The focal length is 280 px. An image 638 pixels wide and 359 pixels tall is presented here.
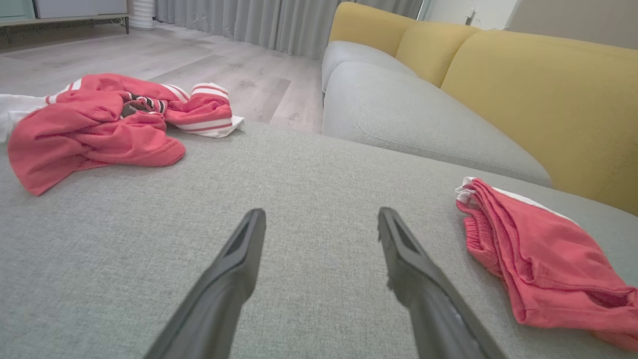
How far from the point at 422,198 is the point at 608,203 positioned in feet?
2.153

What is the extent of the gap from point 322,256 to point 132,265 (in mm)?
134

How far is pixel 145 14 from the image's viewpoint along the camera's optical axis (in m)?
2.731

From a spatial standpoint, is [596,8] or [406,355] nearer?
[406,355]

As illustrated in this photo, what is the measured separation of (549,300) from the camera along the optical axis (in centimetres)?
19.4

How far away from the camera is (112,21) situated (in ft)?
8.591

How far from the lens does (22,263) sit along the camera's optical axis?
170 millimetres

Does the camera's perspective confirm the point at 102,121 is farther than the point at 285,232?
Yes

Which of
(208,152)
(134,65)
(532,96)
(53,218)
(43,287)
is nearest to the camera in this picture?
(43,287)

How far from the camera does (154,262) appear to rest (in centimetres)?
19.0

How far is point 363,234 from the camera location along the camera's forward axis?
0.255 m

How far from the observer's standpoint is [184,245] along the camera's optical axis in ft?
0.675

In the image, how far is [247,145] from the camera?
35.9cm

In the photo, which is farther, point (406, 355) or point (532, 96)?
point (532, 96)

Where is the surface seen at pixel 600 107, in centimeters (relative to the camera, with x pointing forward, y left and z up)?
(67.8, -69.8, 18.0)

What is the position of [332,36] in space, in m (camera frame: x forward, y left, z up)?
(2.767, -0.133, 1.364)

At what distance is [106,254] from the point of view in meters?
0.187

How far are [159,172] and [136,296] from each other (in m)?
0.136

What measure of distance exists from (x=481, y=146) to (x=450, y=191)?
42.8 centimetres

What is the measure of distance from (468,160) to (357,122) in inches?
10.91

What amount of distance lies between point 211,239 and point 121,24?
3400mm

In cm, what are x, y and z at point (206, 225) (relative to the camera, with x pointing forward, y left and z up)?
(22.6, 9.0, -3.7)

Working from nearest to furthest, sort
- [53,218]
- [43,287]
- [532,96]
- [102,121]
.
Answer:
1. [43,287]
2. [53,218]
3. [102,121]
4. [532,96]
